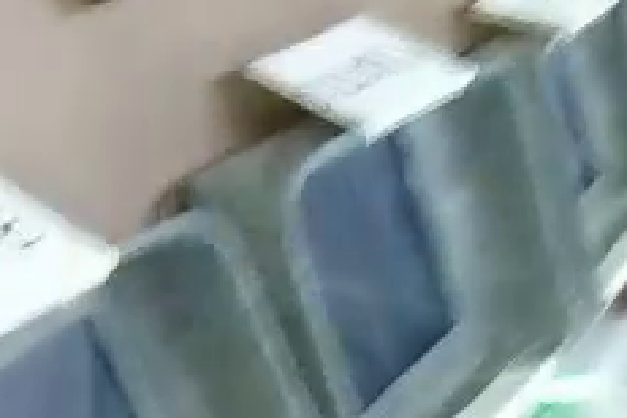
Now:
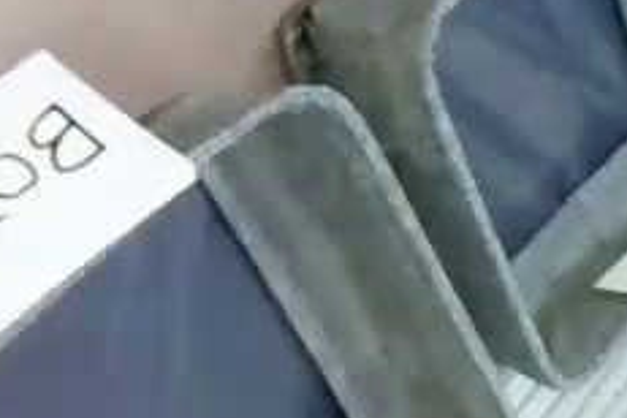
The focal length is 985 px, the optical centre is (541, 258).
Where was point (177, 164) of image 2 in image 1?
[100, 256]
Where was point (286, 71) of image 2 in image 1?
hidden
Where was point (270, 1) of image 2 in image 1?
[152, 177]
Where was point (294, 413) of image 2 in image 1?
out of view
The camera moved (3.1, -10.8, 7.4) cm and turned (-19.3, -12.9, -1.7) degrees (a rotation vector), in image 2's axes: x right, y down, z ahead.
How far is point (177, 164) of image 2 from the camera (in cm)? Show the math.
Same point in image 1: (100, 256)
Lens distortion: too large to triangulate
Depth by eye: about 32.8 cm
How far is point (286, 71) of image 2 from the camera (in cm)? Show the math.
Same point in image 1: hidden, so can't triangulate
Depth by eye: about 45.8 cm
